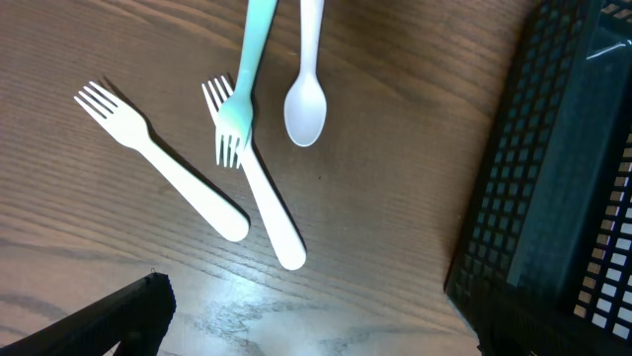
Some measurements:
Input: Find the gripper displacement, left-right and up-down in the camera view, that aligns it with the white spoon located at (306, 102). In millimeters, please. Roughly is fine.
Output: left 9; up 15
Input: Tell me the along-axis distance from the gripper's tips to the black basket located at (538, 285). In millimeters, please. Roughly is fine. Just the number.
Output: 137
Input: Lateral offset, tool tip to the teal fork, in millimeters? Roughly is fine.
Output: left 63
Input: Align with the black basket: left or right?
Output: right
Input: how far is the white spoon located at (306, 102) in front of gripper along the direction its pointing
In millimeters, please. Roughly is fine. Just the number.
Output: 181
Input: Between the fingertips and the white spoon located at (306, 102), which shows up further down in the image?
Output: the fingertips
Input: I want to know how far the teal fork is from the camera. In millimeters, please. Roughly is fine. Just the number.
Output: 241
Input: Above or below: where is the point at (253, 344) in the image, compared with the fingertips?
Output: below
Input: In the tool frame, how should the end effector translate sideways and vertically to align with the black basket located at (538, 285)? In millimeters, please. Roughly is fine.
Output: right 192; down 133
